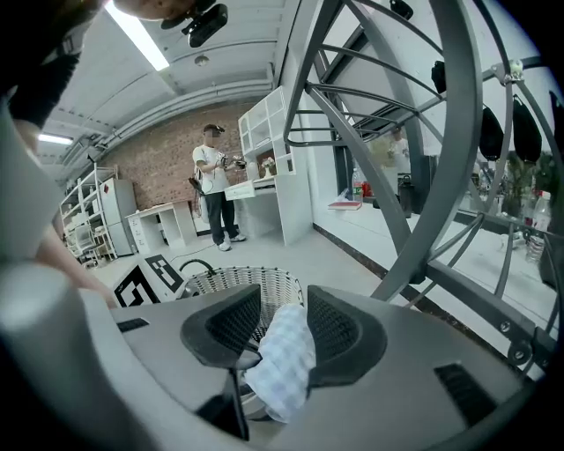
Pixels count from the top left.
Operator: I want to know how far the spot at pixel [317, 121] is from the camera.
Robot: roughly 1.28m
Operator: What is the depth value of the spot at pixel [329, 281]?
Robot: roughly 0.80m
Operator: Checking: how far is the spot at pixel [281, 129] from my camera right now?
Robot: roughly 1.54m
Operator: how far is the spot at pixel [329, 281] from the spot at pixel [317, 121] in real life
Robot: roughly 1.58m
